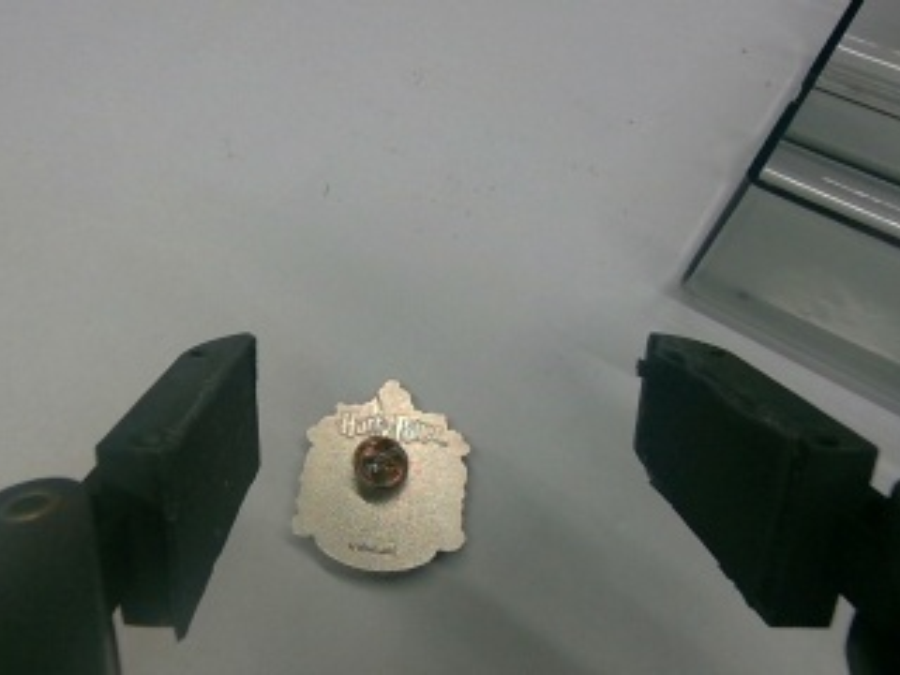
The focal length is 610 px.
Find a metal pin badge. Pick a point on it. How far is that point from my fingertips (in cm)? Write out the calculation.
Where the fingertips would meet: pixel (441, 372), depth ≈ 11.2 cm
Metal pin badge: pixel (378, 513), depth ≈ 12.4 cm
Forward = object depth - fingertip depth = 12.4 - 11.2 = 1.2 cm
Right of the fingertips ≈ -1.2 cm
Down from the fingertips ≈ 2.9 cm
Straight-line distance = √(forward² + right² + down²) = √(1.2² + (-1.2)² + 2.9²) = 3.4 cm
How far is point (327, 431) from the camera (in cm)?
13.4
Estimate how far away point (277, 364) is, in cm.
14.3
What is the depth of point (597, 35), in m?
0.201
